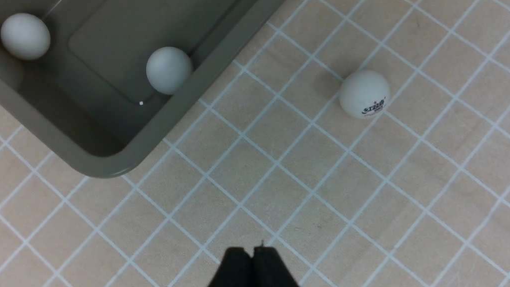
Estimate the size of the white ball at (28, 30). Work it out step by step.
Real span ≈ 3.8 cm
Edges: (13, 54), (37, 18)
Apparent span = √((37 − 13)² + (54 − 18)²) = 43 px
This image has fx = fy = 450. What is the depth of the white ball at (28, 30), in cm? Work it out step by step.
Depth = focal length × real span ÷ apparent span = 450 × 3.8 ÷ 43 = 39.8 cm
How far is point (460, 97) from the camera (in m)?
0.388
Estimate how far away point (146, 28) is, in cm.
42.0
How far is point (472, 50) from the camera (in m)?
0.396
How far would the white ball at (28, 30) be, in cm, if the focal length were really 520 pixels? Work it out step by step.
Depth = focal length × real span ÷ apparent span = 520 × 3.8 ÷ 43 = 46.0 cm
